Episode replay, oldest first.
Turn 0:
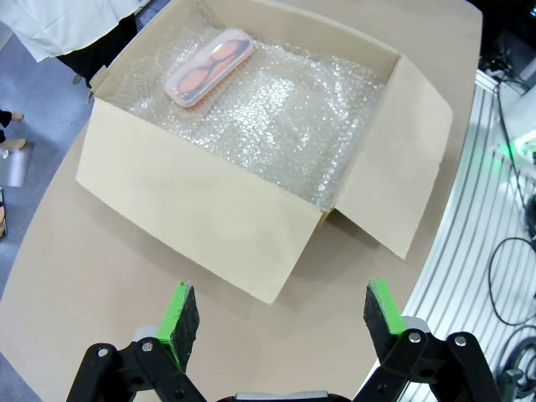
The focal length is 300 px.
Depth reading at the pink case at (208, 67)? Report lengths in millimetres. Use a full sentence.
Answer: Along the camera's viewing axis, the pink case at (208, 67) is 441 mm out.
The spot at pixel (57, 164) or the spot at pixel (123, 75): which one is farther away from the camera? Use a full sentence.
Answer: Out of the spot at pixel (57, 164) and the spot at pixel (123, 75), the one further from the camera is the spot at pixel (57, 164).
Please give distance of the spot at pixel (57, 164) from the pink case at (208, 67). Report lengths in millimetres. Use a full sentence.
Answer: The Euclidean distance from the spot at pixel (57, 164) to the pink case at (208, 67) measures 1544 mm.
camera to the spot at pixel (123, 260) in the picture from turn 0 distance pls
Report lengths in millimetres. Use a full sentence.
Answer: The distance between the lens and the spot at pixel (123, 260) in the picture from turn 0 is 408 mm.
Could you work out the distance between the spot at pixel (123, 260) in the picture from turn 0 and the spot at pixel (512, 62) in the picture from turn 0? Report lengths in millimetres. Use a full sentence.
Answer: The straight-line distance between the spot at pixel (123, 260) in the picture from turn 0 and the spot at pixel (512, 62) in the picture from turn 0 is 2108 mm.
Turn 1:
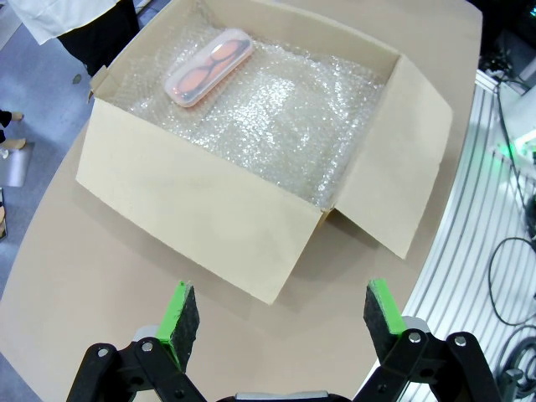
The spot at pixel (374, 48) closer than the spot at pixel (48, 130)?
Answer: Yes.
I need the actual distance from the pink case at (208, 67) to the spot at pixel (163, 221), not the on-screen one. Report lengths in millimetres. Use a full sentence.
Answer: A string stretched from the pink case at (208, 67) to the spot at pixel (163, 221) would measure 252 mm.
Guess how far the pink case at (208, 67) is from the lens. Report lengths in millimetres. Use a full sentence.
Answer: In camera coordinates, the pink case at (208, 67) has a depth of 441 mm.
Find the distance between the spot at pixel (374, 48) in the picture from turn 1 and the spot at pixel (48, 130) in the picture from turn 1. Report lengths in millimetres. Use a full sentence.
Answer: A string stretched from the spot at pixel (374, 48) in the picture from turn 1 to the spot at pixel (48, 130) in the picture from turn 1 would measure 1972 mm.
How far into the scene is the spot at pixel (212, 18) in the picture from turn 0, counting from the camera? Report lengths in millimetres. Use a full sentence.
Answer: In camera coordinates, the spot at pixel (212, 18) in the picture from turn 0 has a depth of 456 mm.
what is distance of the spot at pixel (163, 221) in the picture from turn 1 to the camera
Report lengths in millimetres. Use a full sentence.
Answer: Relative to the camera, the spot at pixel (163, 221) in the picture from turn 1 sits at a depth of 359 mm.
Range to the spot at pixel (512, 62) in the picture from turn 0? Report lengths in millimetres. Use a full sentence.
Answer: From where the picture was taken, the spot at pixel (512, 62) in the picture from turn 0 is about 1254 mm away.
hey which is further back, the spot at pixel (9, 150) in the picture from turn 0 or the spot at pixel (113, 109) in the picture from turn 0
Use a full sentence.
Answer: As for the spot at pixel (9, 150) in the picture from turn 0 and the spot at pixel (113, 109) in the picture from turn 0, the farther away is the spot at pixel (9, 150) in the picture from turn 0.
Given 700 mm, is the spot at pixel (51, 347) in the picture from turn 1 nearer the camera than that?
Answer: Yes.
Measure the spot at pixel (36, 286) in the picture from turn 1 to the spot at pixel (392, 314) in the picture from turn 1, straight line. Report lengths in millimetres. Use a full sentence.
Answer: The spot at pixel (392, 314) in the picture from turn 1 lies at a distance from the spot at pixel (36, 286) in the picture from turn 1 of about 545 mm.
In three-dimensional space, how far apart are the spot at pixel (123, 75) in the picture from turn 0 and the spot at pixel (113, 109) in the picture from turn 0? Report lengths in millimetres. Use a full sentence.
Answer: Between the spot at pixel (123, 75) in the picture from turn 0 and the spot at pixel (113, 109) in the picture from turn 0, the distance is 79 mm.
